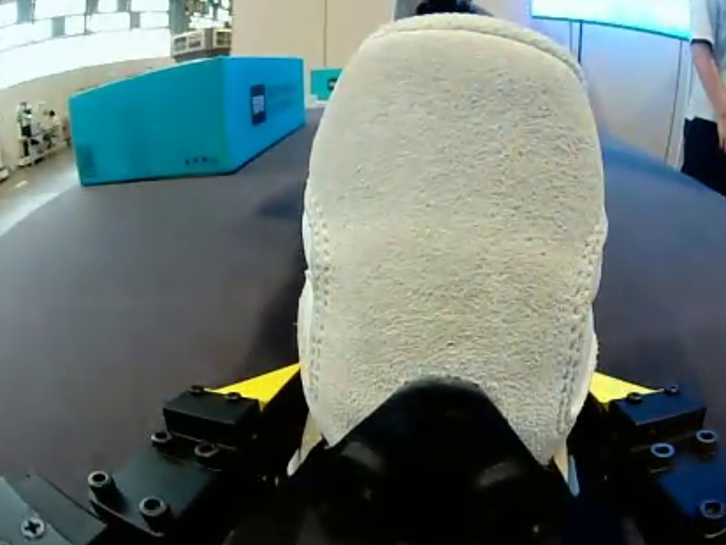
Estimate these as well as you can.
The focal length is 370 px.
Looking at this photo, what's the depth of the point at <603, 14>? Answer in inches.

44.9 in

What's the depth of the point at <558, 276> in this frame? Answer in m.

0.065 m

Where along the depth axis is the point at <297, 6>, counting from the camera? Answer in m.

1.990 m

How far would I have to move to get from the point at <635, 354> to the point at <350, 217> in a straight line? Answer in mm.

152 mm

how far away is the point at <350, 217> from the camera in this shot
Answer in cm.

7.4 cm

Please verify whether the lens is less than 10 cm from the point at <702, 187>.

no

